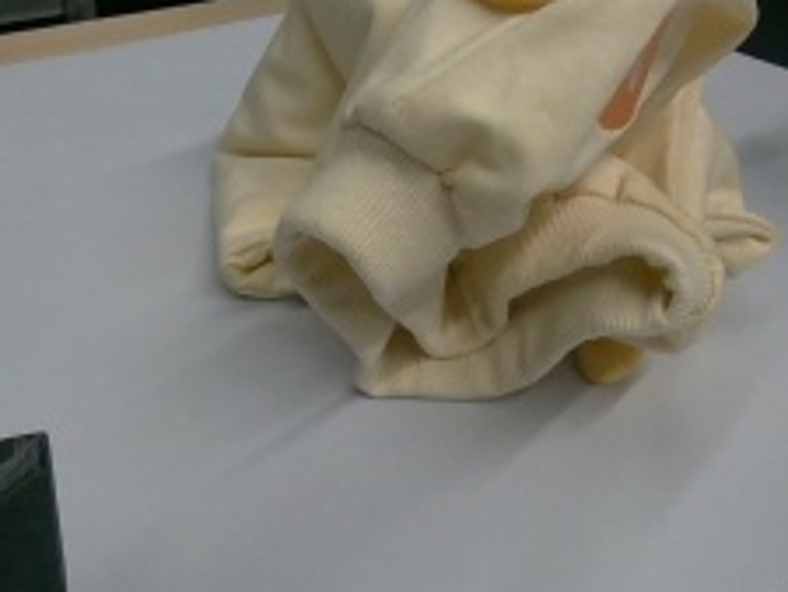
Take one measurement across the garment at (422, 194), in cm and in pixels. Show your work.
Actual size ≈ 19.3 cm
Edge pixels: (215, 194), (740, 194)
Size in pixels = 740 - 215 = 525 px
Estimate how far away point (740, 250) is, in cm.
27.0
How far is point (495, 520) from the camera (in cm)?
20.2
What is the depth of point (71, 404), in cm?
21.4
